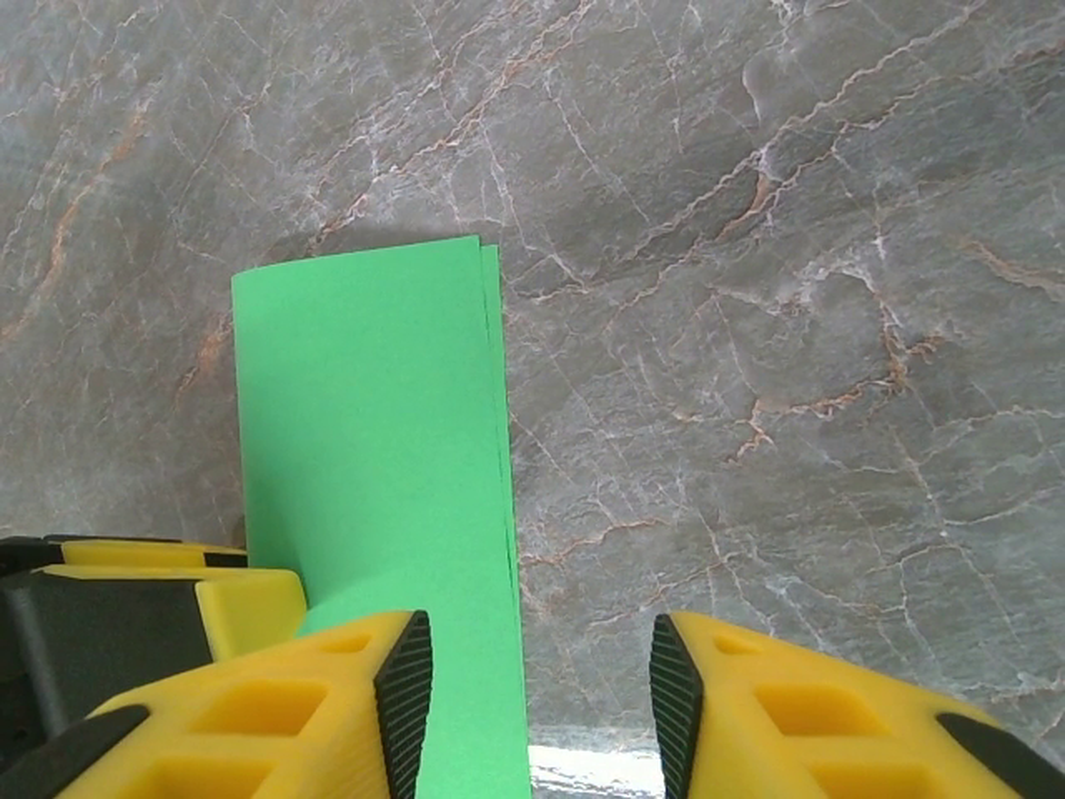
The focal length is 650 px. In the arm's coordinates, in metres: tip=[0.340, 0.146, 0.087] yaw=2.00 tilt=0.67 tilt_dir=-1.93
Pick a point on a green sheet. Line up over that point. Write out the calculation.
Green sheet: pixel (375, 445)
Going straight down, the gripper lands at: (687, 542)
Error right in the picture: about -0.092 m
Error up in the picture: about 0.021 m
Picture right, in the arm's axes = (cos(yaw), sin(yaw)) = (cos(2.00), sin(2.00)) = (-0.416, 0.909)
Picture up, in the arm's axes = (-sin(yaw), cos(yaw)) = (-0.909, -0.416)
Move = error right * picture right + error up * picture up = -0.092 * (-0.416, 0.909) + 0.021 * (-0.909, -0.416) = (0.019, -0.092) m
New position = tip + move = (0.340, 0.146) + (0.019, -0.092) = (0.359, 0.054) m
Distance to move = sqrt(0.019^2 + (-0.092)^2) = 0.094 m
Lined up already (within 0.02 m)? 0.094 >= 0.02, so no
